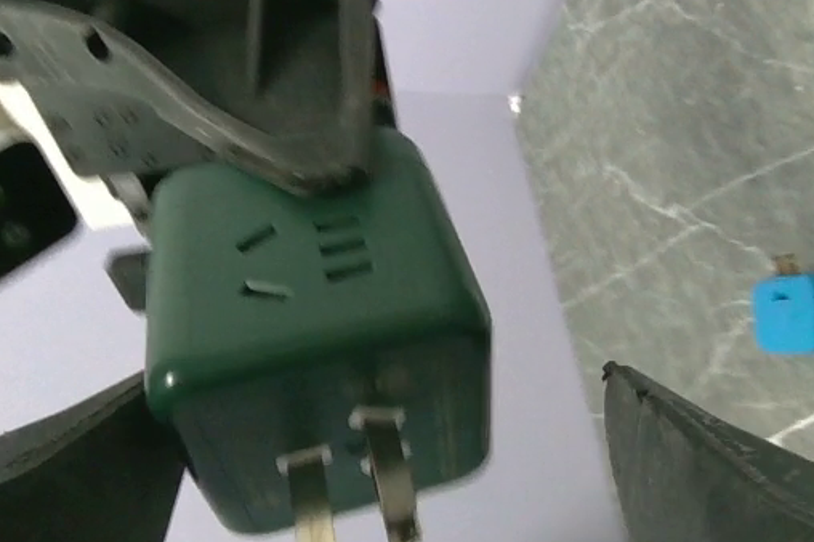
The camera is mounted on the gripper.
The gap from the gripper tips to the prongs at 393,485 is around 3.6 centimeters.
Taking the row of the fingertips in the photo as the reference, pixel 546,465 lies below it.
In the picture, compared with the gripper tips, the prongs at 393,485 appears lower.
